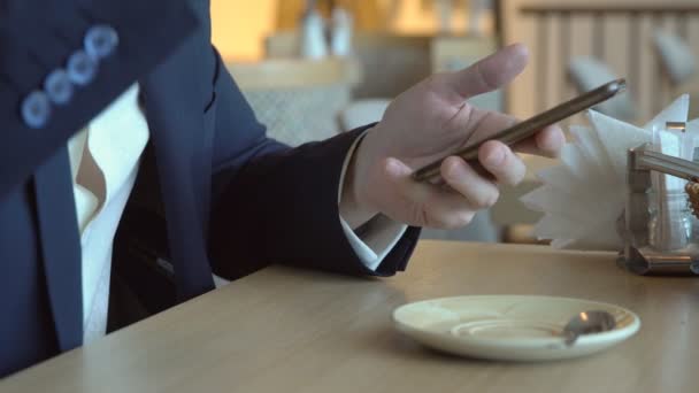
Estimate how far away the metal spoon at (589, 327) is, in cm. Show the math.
Edges: (562, 334), (613, 315)
Actual span across the line of sight ≈ 3.2 cm
Apparent span = √((613 − 562)² + (334 − 315)²) = 54 px
Focal length ≈ 1690 px
Depth = focal length × actual span / apparent span = 1690 × 3.2 / 54 = 100.1 cm
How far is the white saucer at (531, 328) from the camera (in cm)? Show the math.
Edges: (394, 325), (641, 325)
Actual span across the line of sight ≈ 14.9 cm
Apparent span = 641 − 394 = 247 px
Depth = focal length × actual span / apparent span = 1690 × 14.9 / 247 = 101.9 cm
